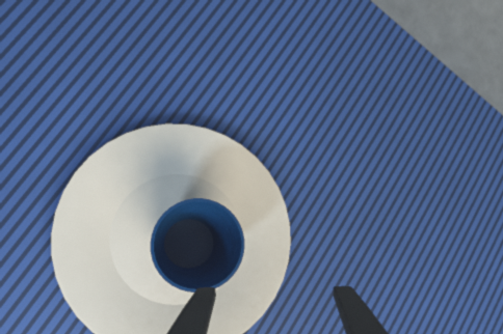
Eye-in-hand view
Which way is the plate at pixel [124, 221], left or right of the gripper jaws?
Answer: Left, as far as I can tell.
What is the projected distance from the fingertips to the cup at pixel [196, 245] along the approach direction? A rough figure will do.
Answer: 31 centimetres along the approach axis.
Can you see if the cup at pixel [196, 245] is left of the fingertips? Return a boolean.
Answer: True
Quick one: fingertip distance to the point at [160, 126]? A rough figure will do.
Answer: Close to 35 centimetres.
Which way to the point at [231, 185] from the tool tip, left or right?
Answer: It's left for the point at [231, 185].
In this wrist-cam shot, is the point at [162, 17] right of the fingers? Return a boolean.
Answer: False
